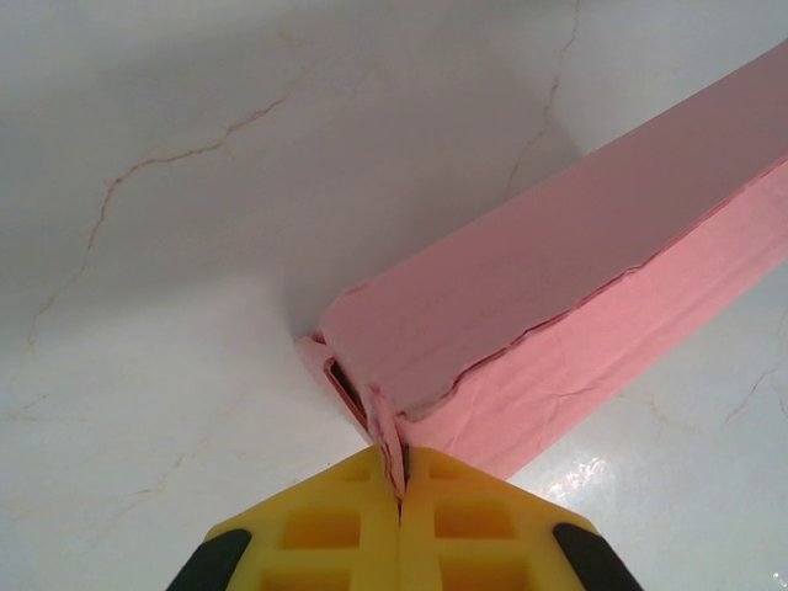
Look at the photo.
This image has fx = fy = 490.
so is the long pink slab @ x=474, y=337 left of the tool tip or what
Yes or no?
No.
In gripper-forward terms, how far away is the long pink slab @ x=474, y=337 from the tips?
0.011m.
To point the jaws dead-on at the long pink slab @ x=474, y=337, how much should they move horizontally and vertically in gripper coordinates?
Right: 0.014m and up: 0.024m.
